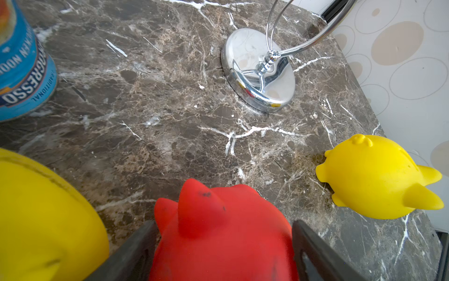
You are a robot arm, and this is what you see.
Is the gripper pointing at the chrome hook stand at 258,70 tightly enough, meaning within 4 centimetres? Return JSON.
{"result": false}
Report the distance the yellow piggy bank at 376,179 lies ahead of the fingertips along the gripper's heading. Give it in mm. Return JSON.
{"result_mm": 92}
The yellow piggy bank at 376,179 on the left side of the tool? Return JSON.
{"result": false}
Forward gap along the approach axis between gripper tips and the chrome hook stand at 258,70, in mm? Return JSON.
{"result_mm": 205}
